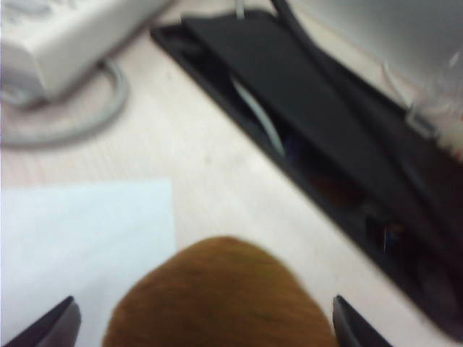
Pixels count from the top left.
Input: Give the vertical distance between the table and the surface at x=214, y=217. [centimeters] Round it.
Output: 0 cm.
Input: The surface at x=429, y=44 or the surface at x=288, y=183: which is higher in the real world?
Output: The surface at x=429, y=44.
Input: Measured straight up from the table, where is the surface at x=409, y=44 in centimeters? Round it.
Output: 2 cm.
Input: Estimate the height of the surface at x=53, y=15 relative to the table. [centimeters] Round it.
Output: 4 cm.
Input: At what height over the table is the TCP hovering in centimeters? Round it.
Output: 3 cm.
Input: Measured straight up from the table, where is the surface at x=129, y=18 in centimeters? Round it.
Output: 2 cm.
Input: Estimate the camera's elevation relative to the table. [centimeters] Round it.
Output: 13 cm.
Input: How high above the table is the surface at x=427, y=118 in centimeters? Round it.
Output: 2 cm.
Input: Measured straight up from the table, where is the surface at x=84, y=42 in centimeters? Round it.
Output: 3 cm.
